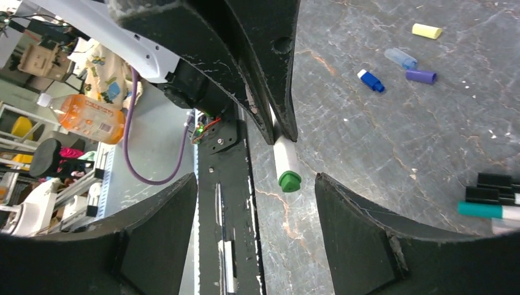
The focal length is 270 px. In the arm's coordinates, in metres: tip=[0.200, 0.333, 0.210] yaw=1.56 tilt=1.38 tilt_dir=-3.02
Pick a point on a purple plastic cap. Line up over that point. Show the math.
Purple plastic cap: pixel (416, 75)
Going straight down, the gripper lands at: (360, 227)
Gap right in the image: about 0.095 m
Gap up in the image: about 0.162 m
Image right, in the arm's axes = (cos(yaw), sin(yaw)) = (cos(1.56), sin(1.56)) = (0.011, 1.000)
Image up, in the arm's axes = (-sin(yaw), cos(yaw)) = (-1.000, 0.011)
Move = gap right * image right + gap up * image up = 0.095 * (0.011, 1.000) + 0.162 * (-1.000, 0.011) = (-0.161, 0.097) m
Target = tip + move = (0.200, 0.333) + (-0.161, 0.097) = (0.039, 0.430) m
Distance to move = sqrt((-0.161)^2 + 0.097^2) = 0.188 m
Lined up already (within 0.02 m)? 0.188 >= 0.02, so no
